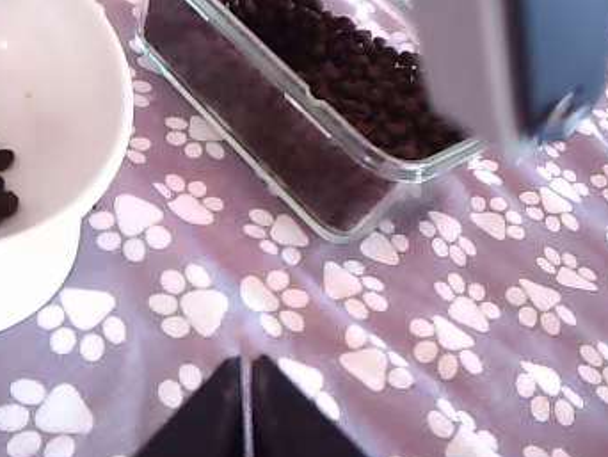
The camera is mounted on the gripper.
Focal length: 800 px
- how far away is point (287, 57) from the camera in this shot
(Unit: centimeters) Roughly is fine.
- 42 cm.
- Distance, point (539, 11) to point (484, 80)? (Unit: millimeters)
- 14 mm.
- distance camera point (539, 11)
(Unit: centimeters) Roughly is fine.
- 14 cm.
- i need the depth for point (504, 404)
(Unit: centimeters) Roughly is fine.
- 36 cm.
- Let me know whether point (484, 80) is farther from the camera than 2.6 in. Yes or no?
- Yes.
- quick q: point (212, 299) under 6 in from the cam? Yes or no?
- No.
